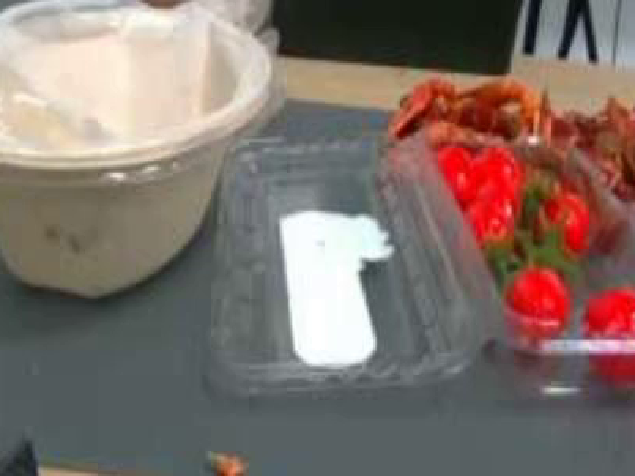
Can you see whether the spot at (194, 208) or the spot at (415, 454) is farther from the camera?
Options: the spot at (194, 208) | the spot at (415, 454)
the spot at (194, 208)
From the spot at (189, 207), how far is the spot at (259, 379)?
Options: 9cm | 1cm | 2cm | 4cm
9cm
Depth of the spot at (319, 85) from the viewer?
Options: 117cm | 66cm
66cm
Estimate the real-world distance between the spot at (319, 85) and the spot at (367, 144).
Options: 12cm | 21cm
21cm
